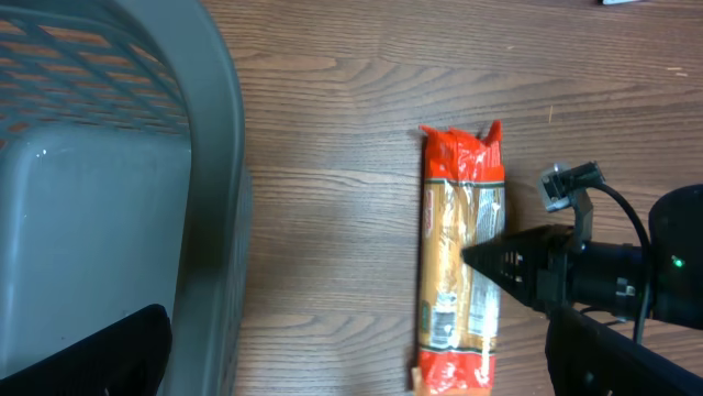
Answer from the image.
Is it a move to the right to line the TCP up with the orange pasta pack? Answer yes or no.

yes

Where is the grey basket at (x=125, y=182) left-right relative to the gripper fingers, and how far, in cm? Reply in plain English.

Probably 23.1 cm left.

What's the approach-axis offset to the grey basket from the fingertips, in cm? Reply in plain English.

The grey basket is 25.9 cm ahead.

How much more must the gripper move forward for its fingers to be level with the orange pasta pack, in cm? Reply in plain English.

27.7 cm forward.

